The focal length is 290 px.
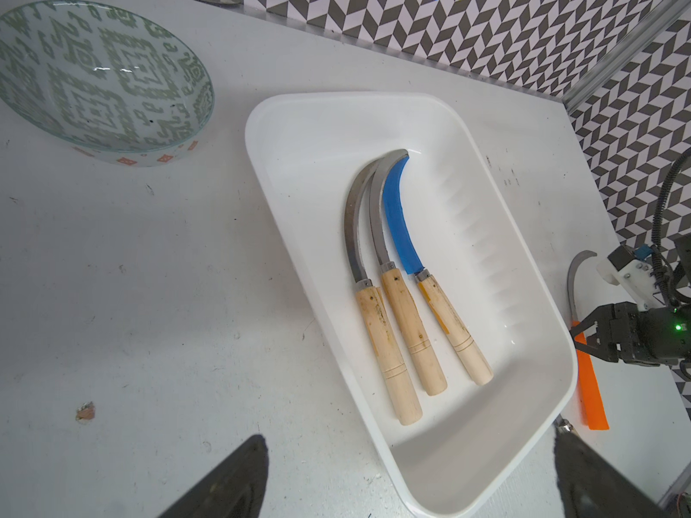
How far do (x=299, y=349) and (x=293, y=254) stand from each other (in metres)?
0.09

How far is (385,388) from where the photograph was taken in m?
0.28

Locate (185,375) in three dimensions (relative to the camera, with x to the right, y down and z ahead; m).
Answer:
(-0.120, 0.086, 0.245)

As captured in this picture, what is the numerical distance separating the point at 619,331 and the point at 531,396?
136 millimetres

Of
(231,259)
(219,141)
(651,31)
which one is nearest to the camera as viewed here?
(231,259)

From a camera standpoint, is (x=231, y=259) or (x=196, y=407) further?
(x=231, y=259)

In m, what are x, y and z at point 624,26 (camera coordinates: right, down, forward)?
(0.547, -0.432, 0.506)

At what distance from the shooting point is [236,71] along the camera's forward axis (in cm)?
35.7

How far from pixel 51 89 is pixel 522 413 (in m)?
0.46

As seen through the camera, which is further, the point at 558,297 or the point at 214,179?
the point at 558,297

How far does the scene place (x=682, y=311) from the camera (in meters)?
0.24

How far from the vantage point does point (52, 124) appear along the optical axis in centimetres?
25.3

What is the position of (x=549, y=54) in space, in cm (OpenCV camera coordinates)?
(40.7, -38.1, 53.4)

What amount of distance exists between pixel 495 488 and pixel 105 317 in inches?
12.50

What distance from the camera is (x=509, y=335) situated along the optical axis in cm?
34.0

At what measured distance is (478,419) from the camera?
280 mm

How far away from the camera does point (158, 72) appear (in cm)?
29.0

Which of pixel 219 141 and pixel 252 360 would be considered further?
pixel 219 141

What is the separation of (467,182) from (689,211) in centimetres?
51.1

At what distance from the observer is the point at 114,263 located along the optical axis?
10.23 inches

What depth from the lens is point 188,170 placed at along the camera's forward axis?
0.990ft

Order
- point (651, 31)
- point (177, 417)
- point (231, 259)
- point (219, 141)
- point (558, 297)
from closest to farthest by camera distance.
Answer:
1. point (177, 417)
2. point (231, 259)
3. point (219, 141)
4. point (558, 297)
5. point (651, 31)

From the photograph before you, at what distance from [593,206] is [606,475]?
67.3 cm
